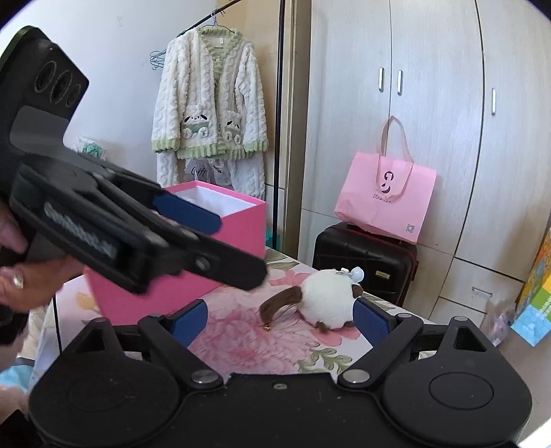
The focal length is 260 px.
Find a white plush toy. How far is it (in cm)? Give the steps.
Position in the image: (324, 299)
Endpoints: (260, 306), (357, 297)
Apparent size = √((357 - 260)² + (306 - 297)²) = 97 px
Actual size ≈ 12.0 cm
Depth = focal length × actual size / apparent size = 260 × 12.0 / 97 = 32.2 cm
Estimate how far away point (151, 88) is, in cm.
124.5
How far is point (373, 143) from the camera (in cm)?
87.0
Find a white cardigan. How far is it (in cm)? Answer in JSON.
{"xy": [209, 108], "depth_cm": 98.0}
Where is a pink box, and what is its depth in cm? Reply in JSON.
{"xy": [241, 213], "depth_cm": 37.1}
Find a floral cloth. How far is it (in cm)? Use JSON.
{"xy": [234, 343], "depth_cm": 28.9}
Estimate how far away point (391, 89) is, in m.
0.744
